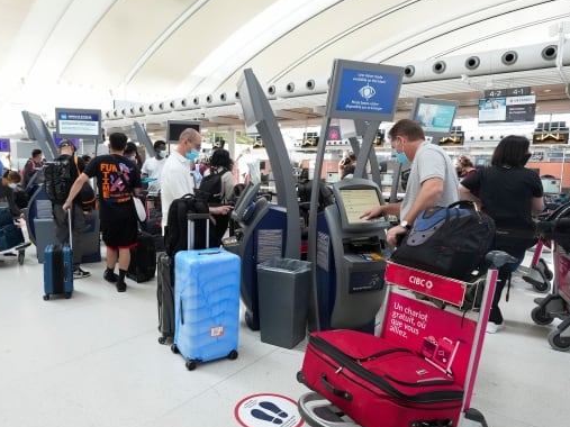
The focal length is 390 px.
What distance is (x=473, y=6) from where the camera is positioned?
17.2 m

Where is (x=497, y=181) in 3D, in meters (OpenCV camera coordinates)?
(1.68, -0.25, 3.33)

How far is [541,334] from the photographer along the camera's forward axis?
342 cm

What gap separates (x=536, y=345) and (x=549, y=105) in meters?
7.82

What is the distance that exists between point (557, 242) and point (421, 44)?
19.6 m

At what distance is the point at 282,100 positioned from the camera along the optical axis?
8527mm

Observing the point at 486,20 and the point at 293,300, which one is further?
the point at 486,20

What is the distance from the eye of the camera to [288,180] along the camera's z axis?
2.95 m

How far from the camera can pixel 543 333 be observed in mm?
3445

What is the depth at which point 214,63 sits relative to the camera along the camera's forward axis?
63.4 ft

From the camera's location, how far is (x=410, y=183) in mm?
2747

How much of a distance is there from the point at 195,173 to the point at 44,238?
2799mm

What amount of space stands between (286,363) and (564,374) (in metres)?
1.80

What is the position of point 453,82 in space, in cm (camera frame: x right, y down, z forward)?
(280, -221, 699)

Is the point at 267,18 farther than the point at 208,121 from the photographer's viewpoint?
Yes

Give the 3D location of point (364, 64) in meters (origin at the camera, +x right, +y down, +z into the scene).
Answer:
(0.55, -1.05, 2.85)

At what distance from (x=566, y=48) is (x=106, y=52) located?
55.3 feet

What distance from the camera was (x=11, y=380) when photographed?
82.1 inches

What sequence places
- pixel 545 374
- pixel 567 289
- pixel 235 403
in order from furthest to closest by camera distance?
pixel 567 289 > pixel 545 374 > pixel 235 403

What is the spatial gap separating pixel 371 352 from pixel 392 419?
1.06 ft

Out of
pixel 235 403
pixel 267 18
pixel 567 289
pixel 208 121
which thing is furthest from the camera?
pixel 267 18

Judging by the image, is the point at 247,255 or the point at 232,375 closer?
the point at 232,375

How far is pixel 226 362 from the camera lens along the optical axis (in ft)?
8.24
